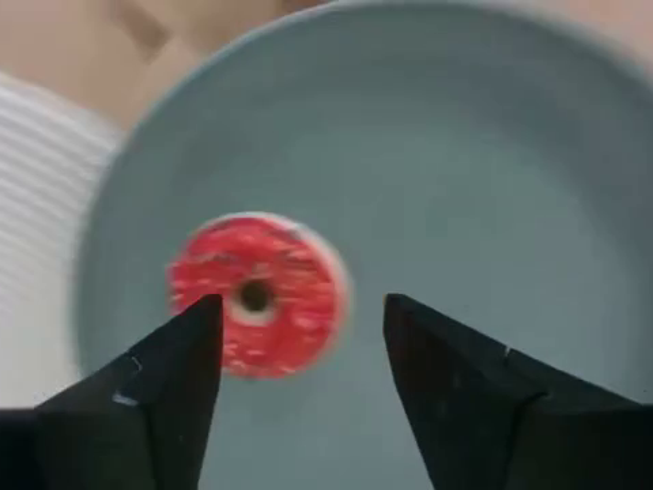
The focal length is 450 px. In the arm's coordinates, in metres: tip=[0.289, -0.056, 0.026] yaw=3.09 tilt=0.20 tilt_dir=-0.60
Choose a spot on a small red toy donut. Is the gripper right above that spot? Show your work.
Small red toy donut: pixel (257, 293)
Where the gripper would land: (318, 294)
Gap right in the picture ≈ -0.017 m
Gap up in the picture ≈ -0.001 m
Picture right, in the arm's axes = (cos(yaw), sin(yaw)) = (cos(3.09), sin(3.09)) = (-0.999, 0.052)
Picture up, in the arm's axes = (-sin(yaw), cos(yaw)) = (-0.052, -0.999)
Move = gap right × picture right + gap up × picture up = -0.017 × (-0.999, 0.052) + (-0.001) × (-0.052, -0.999) = (0.017, 0.000) m
New position = tip + move = (0.289, -0.056) + (0.017, 0.000) = (0.306, -0.056) m
Length of the move = √(0.017² + 0.000²) = 0.017 m
Lined up (within 0.02 m)? 0.017 < 0.02, so yes
